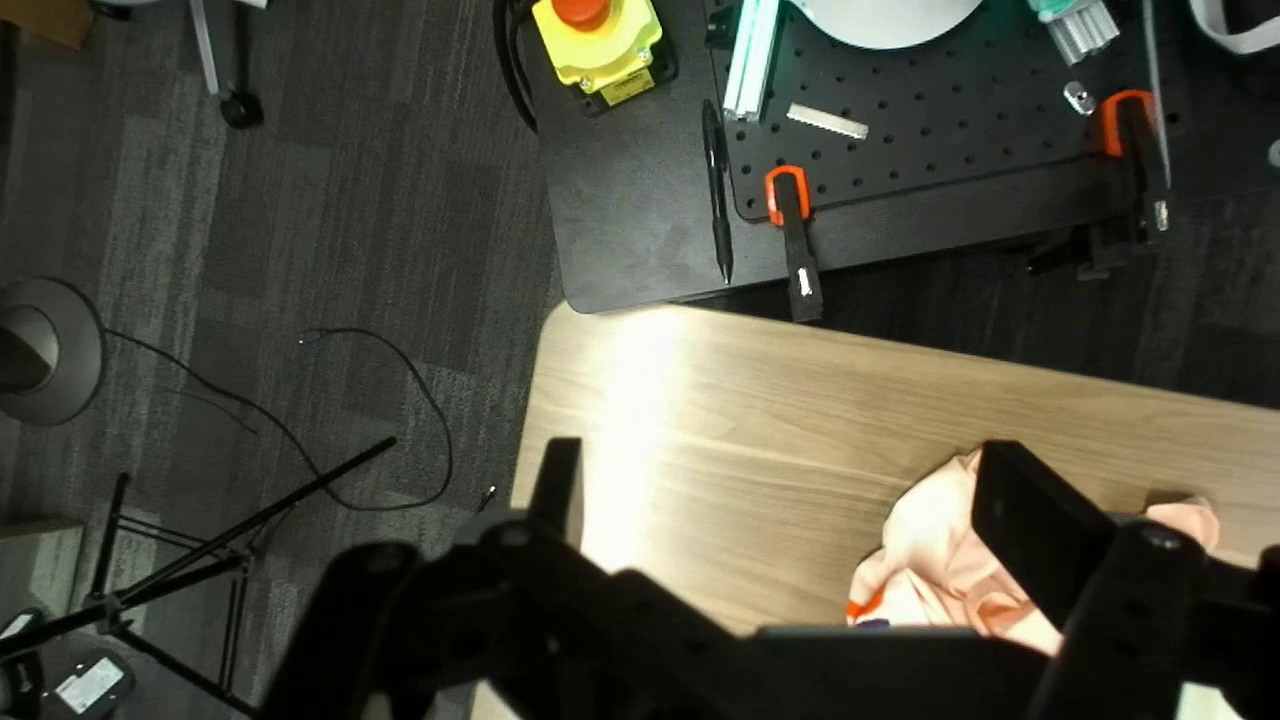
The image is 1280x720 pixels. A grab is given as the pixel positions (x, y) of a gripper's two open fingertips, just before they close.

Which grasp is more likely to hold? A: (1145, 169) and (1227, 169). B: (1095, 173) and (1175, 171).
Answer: B

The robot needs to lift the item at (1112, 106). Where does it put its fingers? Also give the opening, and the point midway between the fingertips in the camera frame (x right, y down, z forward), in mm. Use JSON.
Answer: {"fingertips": [[1103, 173], [1170, 165]], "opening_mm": 40, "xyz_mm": [330, -130, 491]}

